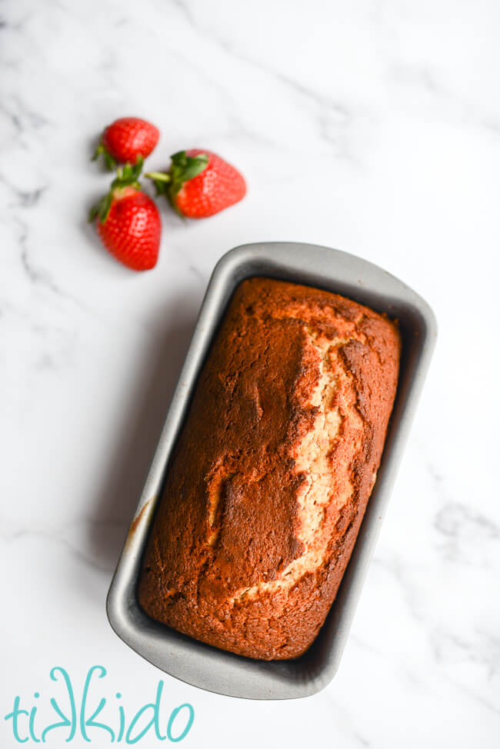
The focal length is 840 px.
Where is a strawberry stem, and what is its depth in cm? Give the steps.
Position in the image: (116, 187)
Edge pixels: (91, 221), (142, 158)
Apparent span = √((142 − 91)² + (221 − 158)²) = 81 px
True span ≈ 4.7 cm
Depth = focal length × true span / apparent span = 840 × 4.7 / 81 = 48.7 cm
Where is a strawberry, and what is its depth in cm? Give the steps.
Position in the image: (129, 221)
Edge pixels: (119, 168), (138, 270)
Apparent span = √((138 − 119)² + (270 − 168)²) = 104 px
True span ≈ 6.0 cm
Depth = focal length × true span / apparent span = 840 × 6.0 / 104 = 48.5 cm
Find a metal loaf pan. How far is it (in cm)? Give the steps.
Position in the image: (344, 605)
Edge pixels: (208, 688), (344, 254)
Apparent span = √((344 − 208)² + (688 − 254)²) = 455 px
True span ≈ 24.2 cm
Depth = focal length × true span / apparent span = 840 × 24.2 / 455 = 44.7 cm
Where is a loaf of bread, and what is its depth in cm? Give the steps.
Position in the image: (271, 471)
Edge pixels: (218, 647), (326, 293)
Apparent span = √((326 − 218)² + (647 − 293)²) = 370 px
True span ≈ 18.9 cm
Depth = focal length × true span / apparent span = 840 × 18.9 / 370 = 42.9 cm
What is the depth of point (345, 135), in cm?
51.3
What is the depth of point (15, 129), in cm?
51.1
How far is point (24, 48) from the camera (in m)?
0.513
